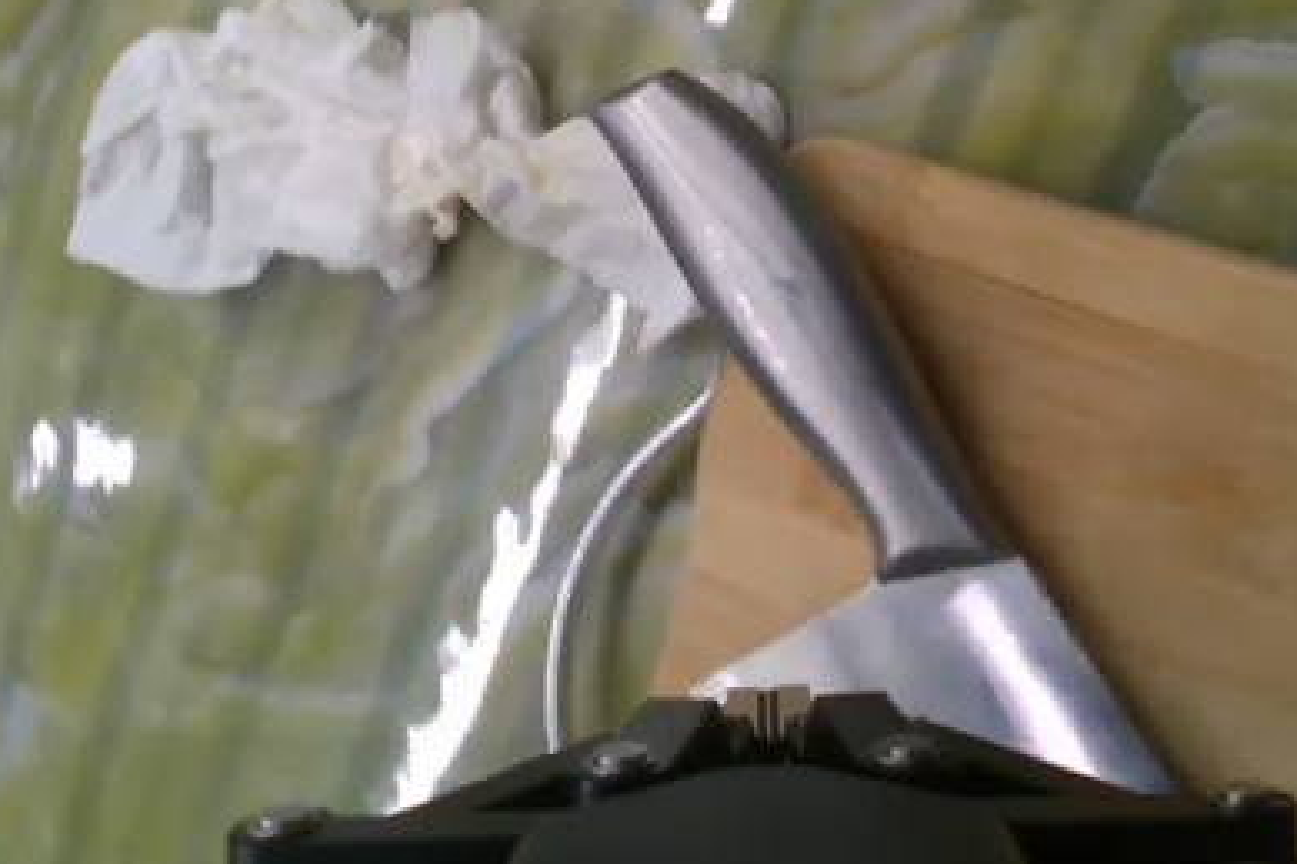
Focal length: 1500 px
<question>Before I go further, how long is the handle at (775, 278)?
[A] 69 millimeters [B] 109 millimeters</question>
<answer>[B] 109 millimeters</answer>
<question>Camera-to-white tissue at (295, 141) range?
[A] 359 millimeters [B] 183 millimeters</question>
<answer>[A] 359 millimeters</answer>
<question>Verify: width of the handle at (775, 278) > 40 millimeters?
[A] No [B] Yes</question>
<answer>[A] No</answer>
